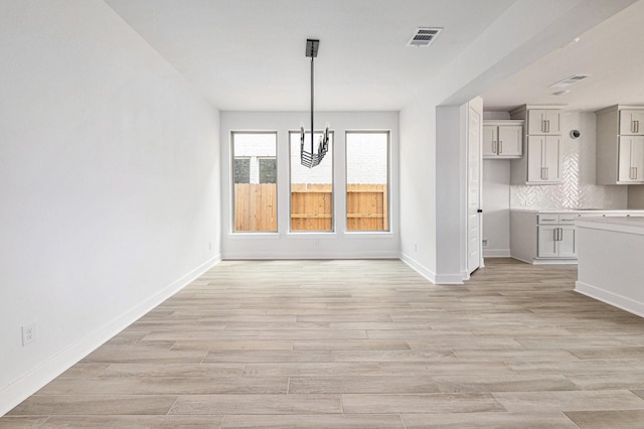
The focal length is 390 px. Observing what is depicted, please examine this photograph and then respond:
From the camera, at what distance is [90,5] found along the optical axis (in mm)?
2811

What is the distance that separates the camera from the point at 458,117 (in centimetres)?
496

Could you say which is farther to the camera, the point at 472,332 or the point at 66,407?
the point at 472,332

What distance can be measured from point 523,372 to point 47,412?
2763 mm

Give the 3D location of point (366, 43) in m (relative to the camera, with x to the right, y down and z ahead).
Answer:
(0.44, -1.68, 3.82)

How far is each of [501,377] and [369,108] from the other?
512 centimetres

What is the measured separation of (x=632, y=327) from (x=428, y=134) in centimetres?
309

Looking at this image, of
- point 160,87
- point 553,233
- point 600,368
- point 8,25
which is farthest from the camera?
point 553,233

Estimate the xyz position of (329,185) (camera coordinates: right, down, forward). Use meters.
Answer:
(0.14, -0.53, 7.19)

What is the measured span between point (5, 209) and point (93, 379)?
3.71ft

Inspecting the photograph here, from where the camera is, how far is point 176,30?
11.4 ft

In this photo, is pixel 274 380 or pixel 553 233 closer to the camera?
pixel 274 380

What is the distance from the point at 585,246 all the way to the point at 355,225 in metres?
3.64

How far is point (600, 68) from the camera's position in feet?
15.6

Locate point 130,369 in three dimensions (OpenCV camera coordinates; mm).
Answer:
(-1260, 1015, 2555)

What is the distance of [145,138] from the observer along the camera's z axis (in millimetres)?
3756

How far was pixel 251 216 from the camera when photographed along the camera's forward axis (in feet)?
23.4

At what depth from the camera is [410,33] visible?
11.8 feet

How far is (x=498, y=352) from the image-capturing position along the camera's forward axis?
2793 millimetres

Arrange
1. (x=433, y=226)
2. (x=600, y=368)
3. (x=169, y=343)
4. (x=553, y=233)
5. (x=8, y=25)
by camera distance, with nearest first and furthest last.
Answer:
(x=8, y=25) → (x=600, y=368) → (x=169, y=343) → (x=433, y=226) → (x=553, y=233)

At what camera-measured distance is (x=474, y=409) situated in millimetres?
2059

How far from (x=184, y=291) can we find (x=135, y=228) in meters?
1.39

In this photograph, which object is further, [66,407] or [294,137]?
[294,137]
